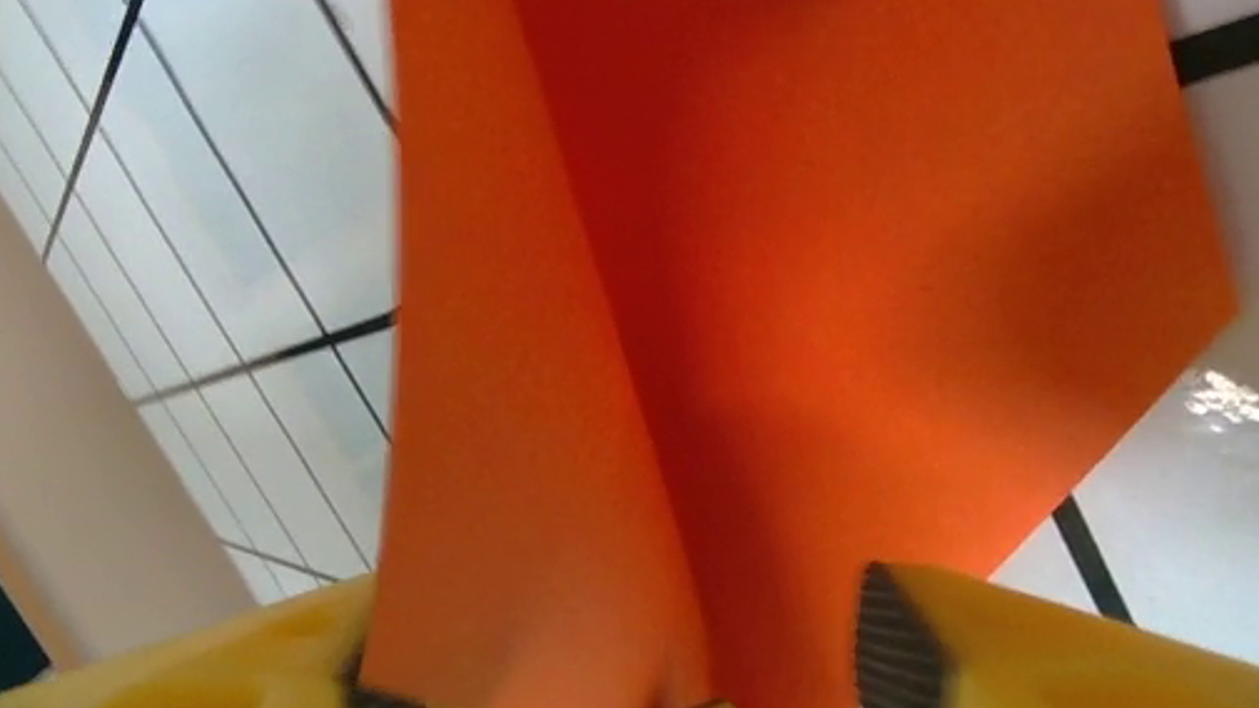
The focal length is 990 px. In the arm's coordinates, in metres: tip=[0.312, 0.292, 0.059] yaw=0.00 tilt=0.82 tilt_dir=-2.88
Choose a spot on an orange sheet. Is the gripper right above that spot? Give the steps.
Orange sheet: pixel (811, 243)
Spot straight below the gripper: (867, 415)
Offset right in the picture ~ -0.011 m
Offset up in the picture ~ 0.019 m
Picture right, in the arm's axes = (cos(yaw), sin(yaw)) = (cos(0.00), sin(0.00)) = (1.000, 0.000)
Picture up, in the arm's axes = (-sin(yaw), cos(yaw)) = (0.000, 1.000)
Move = offset right * picture right + offset up * picture up = -0.011 * (1.000, 0.000) + 0.019 * (0.000, 1.000) = (-0.011, 0.019) m
New position = tip + move = (0.312, 0.292) + (-0.011, 0.019) = (0.301, 0.311) m
Distance to move = sqrt((-0.011)**2 + 0.019**2) = 0.022 m
Lined up (within 0.02 m)? 0.022 >= 0.02, so no
